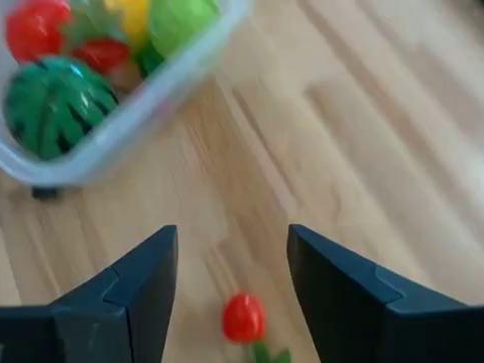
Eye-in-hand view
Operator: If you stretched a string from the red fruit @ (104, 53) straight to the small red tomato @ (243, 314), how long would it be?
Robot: The distance of the red fruit @ (104, 53) from the small red tomato @ (243, 314) is about 174 millimetres.
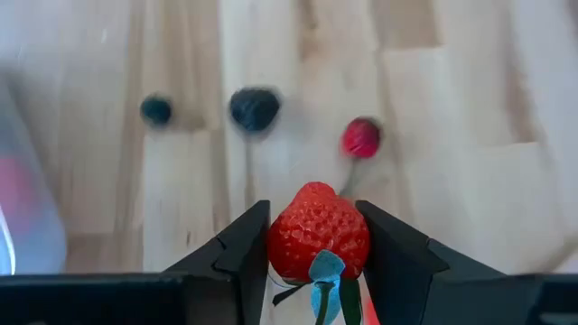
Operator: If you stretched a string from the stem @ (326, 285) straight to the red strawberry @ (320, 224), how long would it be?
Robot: The distance of the stem @ (326, 285) from the red strawberry @ (320, 224) is about 17 millimetres.
